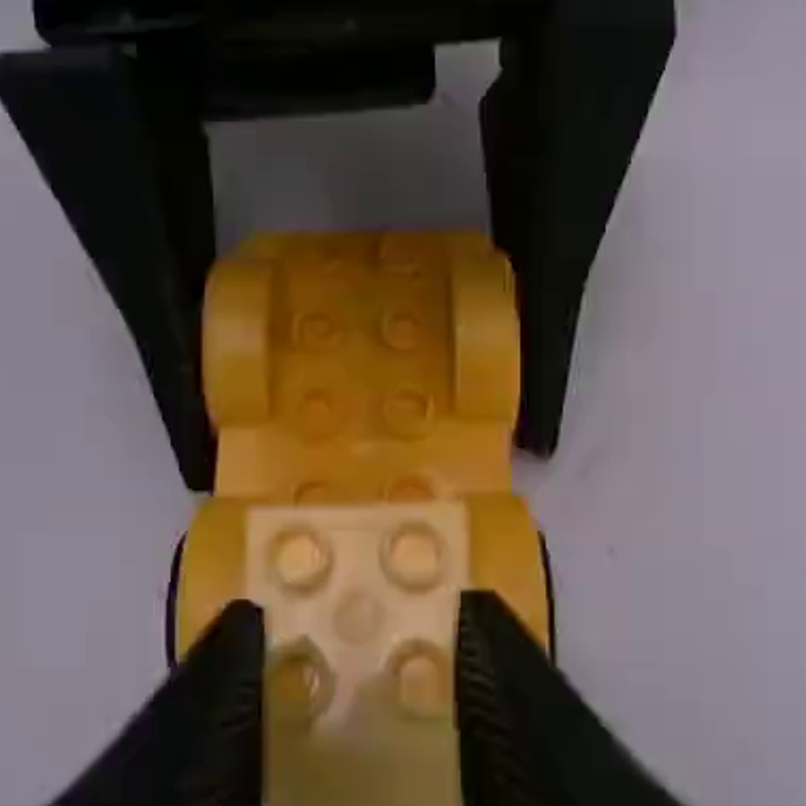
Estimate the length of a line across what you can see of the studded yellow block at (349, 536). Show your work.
Physical size ≈ 5.5 cm
Edges: (188, 536), (536, 536)
Size in the image = 536 − 188 = 348 px
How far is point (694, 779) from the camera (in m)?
0.138
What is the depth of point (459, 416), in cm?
14.6
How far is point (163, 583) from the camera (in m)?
0.159
